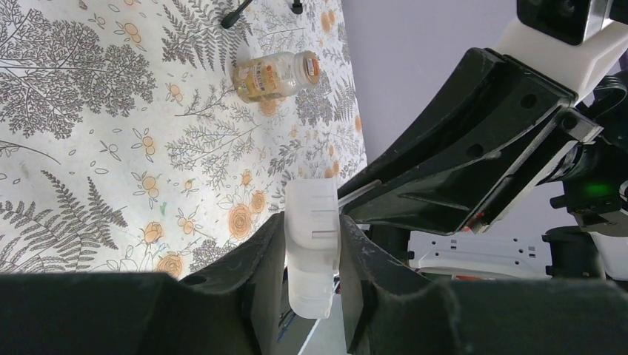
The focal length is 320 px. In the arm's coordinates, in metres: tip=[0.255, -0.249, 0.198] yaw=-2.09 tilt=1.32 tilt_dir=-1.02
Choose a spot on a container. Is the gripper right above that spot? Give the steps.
Container: at (271, 77)
Going straight down, the gripper lands at: (89, 222)
Error right in the image ≈ 0.143 m
Error up in the image ≈ 0.163 m
Image right, in the arm's axes = (cos(yaw), sin(yaw)) = (cos(-2.09), sin(-2.09)) = (-0.496, -0.868)
Image up, in the arm's axes = (-sin(yaw), cos(yaw)) = (0.868, -0.496)
Move = error right × image right + error up × image up = 0.143 × (-0.496, -0.868) + 0.163 × (0.868, -0.496) = (0.071, -0.205) m
Goal = tip + move = (0.255, -0.249) + (0.071, -0.205) = (0.326, -0.454) m
Length of the move = √(0.071² + (-0.205)²) = 0.217 m
Lined up (within 0.02 m)? 0.217 ≥ 0.02, so no
